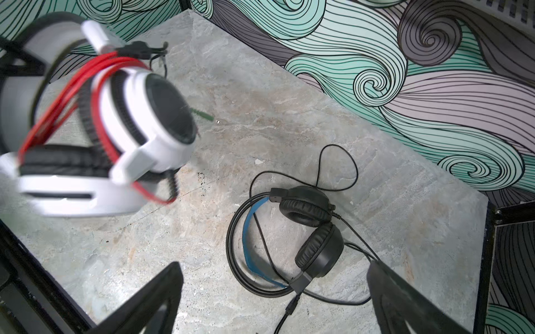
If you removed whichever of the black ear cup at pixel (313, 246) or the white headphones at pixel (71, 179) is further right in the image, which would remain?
The white headphones.
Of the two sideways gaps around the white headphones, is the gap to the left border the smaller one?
Yes.
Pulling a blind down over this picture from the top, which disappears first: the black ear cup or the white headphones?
The white headphones.
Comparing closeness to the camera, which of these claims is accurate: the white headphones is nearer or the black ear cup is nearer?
The white headphones are nearer.
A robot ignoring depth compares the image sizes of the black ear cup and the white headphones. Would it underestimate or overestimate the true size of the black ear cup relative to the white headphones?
Underestimate.
